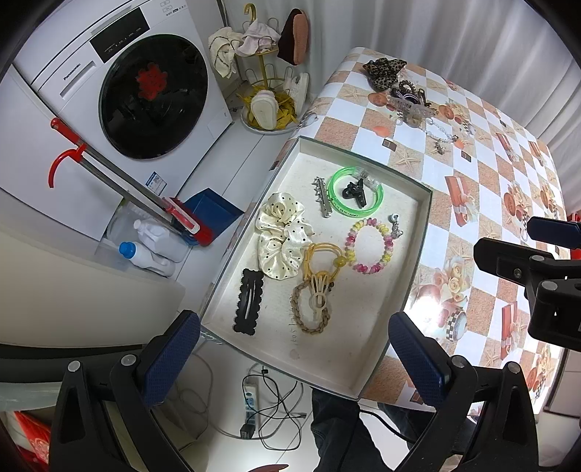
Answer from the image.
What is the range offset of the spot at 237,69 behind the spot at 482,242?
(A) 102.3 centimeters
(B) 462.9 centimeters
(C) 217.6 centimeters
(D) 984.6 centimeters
(A) 102.3 centimeters
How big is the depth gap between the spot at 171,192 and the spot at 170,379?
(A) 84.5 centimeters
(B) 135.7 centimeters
(A) 84.5 centimeters
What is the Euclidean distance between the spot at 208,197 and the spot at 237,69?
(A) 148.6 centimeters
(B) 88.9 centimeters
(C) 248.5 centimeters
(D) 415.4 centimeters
(B) 88.9 centimeters
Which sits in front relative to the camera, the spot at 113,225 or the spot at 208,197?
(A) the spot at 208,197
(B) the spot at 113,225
(B) the spot at 113,225
